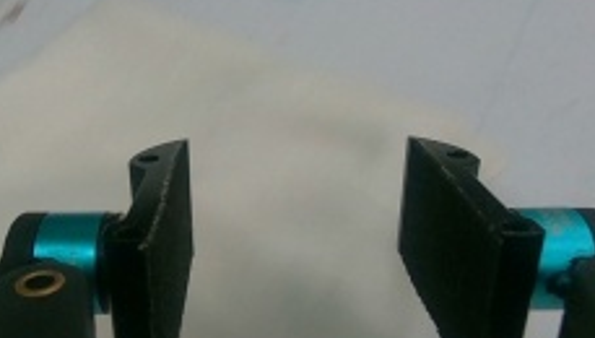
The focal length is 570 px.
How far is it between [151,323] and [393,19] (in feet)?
0.612

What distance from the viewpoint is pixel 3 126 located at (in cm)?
18.9

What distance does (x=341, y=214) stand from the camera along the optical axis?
174mm

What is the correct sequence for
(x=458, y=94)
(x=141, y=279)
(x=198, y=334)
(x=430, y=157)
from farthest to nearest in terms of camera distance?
(x=458, y=94)
(x=198, y=334)
(x=430, y=157)
(x=141, y=279)

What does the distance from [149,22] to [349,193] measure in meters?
0.113

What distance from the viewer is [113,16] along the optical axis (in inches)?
9.03

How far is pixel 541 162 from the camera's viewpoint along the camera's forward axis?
190 mm

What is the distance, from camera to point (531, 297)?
81 mm

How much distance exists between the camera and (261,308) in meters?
0.154

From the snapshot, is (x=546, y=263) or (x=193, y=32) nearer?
(x=546, y=263)

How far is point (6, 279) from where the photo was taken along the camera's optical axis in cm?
6.8

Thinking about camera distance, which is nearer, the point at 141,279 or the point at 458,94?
the point at 141,279

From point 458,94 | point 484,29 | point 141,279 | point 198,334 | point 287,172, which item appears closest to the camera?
point 141,279

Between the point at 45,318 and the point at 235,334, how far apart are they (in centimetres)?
9.3

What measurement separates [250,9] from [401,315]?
141 mm

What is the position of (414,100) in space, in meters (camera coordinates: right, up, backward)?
(0.041, 0.024, -0.206)

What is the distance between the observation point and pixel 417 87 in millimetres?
209

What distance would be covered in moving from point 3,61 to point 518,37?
0.653 ft

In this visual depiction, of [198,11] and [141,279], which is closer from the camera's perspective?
[141,279]

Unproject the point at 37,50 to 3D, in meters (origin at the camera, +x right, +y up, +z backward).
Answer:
(-0.103, 0.047, -0.215)

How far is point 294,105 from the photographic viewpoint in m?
0.202

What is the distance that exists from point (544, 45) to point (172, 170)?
18.4cm

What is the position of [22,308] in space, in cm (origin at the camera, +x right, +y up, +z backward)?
(-3.2, -1.6, -6.2)
